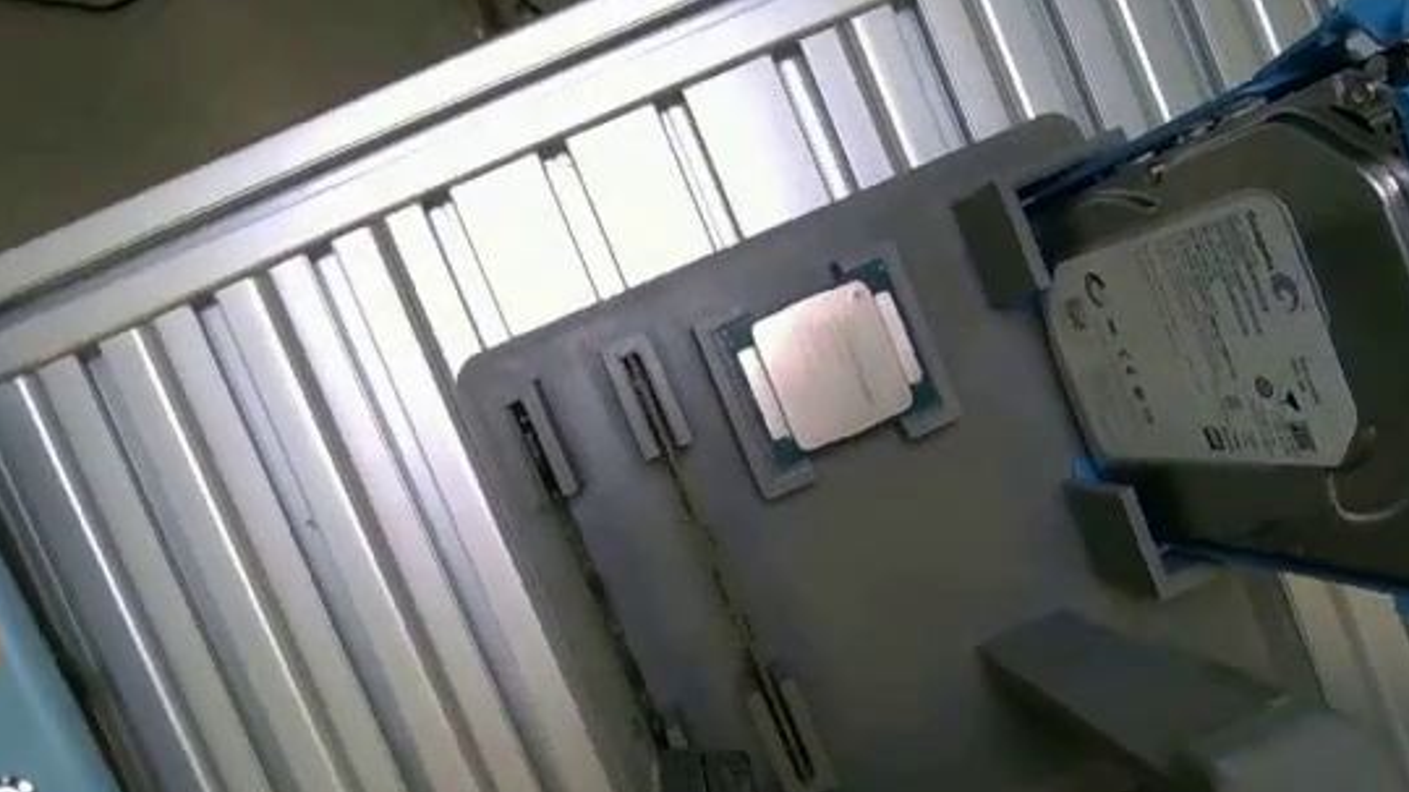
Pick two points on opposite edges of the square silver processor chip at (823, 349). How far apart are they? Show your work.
Actual size ≈ 4.3 cm
Edge pixels: (802, 302), (862, 433)
Size in the image = sqrt((862 - 802)^2 + (433 - 302)^2) = 144 px
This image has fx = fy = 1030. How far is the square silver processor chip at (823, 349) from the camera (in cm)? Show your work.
Distance = focal length * actual size / size in the image = 1030 * 4.3 / 144 = 30.8 cm
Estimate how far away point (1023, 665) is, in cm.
29.1
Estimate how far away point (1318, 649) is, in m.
0.332
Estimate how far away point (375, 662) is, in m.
0.331
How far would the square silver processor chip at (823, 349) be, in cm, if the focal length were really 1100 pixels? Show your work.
Distance = focal length * actual size / size in the image = 1100 * 4.3 / 144 = 32.8 cm
